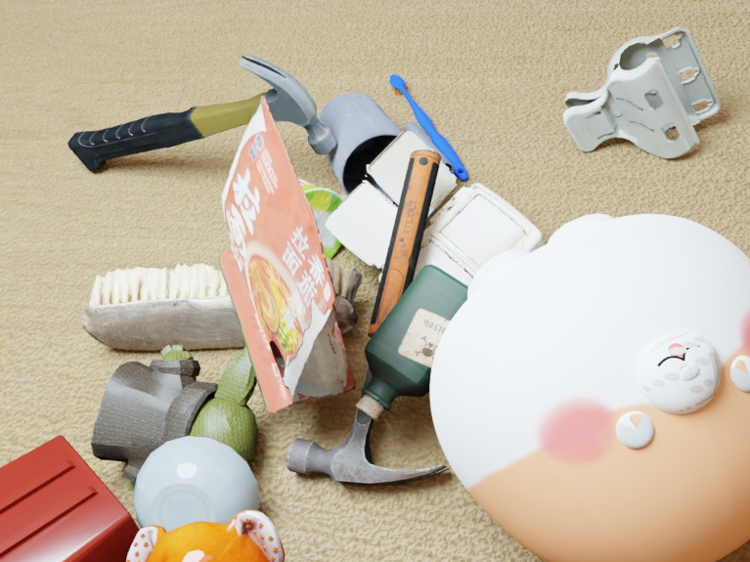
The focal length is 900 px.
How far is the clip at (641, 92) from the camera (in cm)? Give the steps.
Opposite edges: (564, 102), (720, 102)
Real span across the line of sight ≈ 15.7 cm
Span in pixels = 720 − 564 = 156 px
Depth = focal length × real span ÷ span in pixels = 900 × 15.7 ÷ 156 = 90.6 cm
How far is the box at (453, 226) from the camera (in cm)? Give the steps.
Opposite edges: (399, 134), (536, 247)
Real span across the line of sight ≈ 17.0 cm
Span in pixels = √((536 − 399)² + (247 − 134)²) = 178 px
Depth = focal length × real span ÷ span in pixels = 900 × 17.0 ÷ 178 = 86.0 cm
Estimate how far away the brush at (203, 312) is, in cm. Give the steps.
Opposite edges: (80, 315), (354, 306)
Real span across the line of sight ≈ 26.4 cm
Span in pixels = √((354 − 80)² + (315 − 306)²) = 274 px
Depth = focal length × real span ÷ span in pixels = 900 × 26.4 ÷ 274 = 86.7 cm
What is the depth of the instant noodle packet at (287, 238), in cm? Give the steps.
Opposite edges: (261, 102), (345, 392)
Real span across the line of sight ≈ 23.5 cm
Span in pixels = √((345 − 261)² + (392 − 102)²) = 302 px
Depth = focal length × real span ÷ span in pixels = 900 × 23.5 ÷ 302 = 70.0 cm
